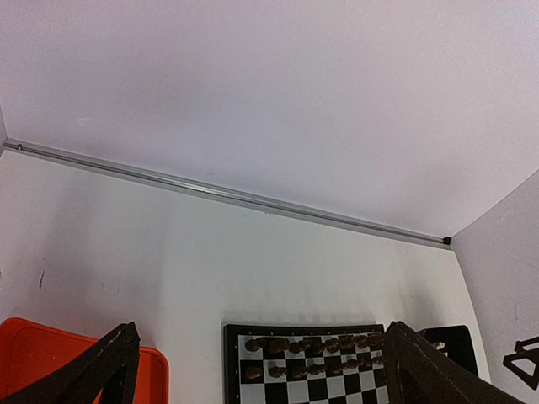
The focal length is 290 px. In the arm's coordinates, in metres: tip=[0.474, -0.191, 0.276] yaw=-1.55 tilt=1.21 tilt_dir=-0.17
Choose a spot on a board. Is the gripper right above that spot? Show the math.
Board: pixel (362, 385)
Where the gripper would land: (165, 375)
Error right in the picture ≈ 0.290 m
Error up in the picture ≈ -0.006 m
Picture right, in the arm's axes = (cos(yaw), sin(yaw)) = (cos(-1.55), sin(-1.55)) = (0.021, -1.000)
Picture up, in the arm's axes = (-sin(yaw), cos(yaw)) = (1.000, 0.021)
Move = error right × picture right + error up × picture up = 0.290 × (0.021, -1.000) + (-0.006) × (1.000, 0.021) = (0.000, -0.290) m
New position = tip + move = (0.474, -0.191) + (0.000, -0.290) = (0.474, -0.481) m
Length of the move = √(0.000² + (-0.290)²) = 0.290 m
Lined up (within 0.02 m)? 0.290 ≥ 0.02, so no
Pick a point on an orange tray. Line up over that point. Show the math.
Orange tray: pixel (34, 349)
Where the gripper would land: (165, 375)
Error right in the picture ≈ -0.152 m
Error up in the picture ≈ -0.007 m (measured parallel to the ground, though from here the point appears above the landing spot)
Picture right, in the arm's axes = (cos(yaw), sin(yaw)) = (cos(-1.55), sin(-1.55)) = (0.021, -1.000)
Picture up, in the arm's axes = (-sin(yaw), cos(yaw)) = (1.000, 0.021)
Move = error right × picture right + error up × picture up = -0.152 × (0.021, -1.000) + (-0.007) × (1.000, 0.021) = (-0.010, 0.152) m
New position = tip + move = (0.474, -0.191) + (-0.010, 0.152) = (0.464, -0.039) m
Length of the move = √((-0.010)² + 0.152²) = 0.152 m
Lined up before moving (within 0.02 m)? 0.152 ≥ 0.02, so no
